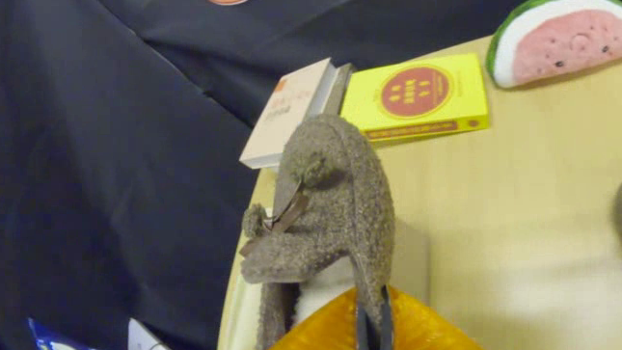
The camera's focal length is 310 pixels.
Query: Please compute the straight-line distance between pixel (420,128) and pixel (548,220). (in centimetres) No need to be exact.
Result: 26cm.
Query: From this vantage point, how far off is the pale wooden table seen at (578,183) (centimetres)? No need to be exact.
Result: 29cm.
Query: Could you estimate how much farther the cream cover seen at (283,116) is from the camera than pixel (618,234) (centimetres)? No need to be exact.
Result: 41cm.
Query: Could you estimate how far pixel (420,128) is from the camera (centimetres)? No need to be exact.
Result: 48cm.
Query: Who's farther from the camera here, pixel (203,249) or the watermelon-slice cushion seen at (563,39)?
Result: Pixel (203,249).
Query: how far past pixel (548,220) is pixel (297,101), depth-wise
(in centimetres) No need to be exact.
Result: 33cm.
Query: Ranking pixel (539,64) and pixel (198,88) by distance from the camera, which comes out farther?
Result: Pixel (198,88).
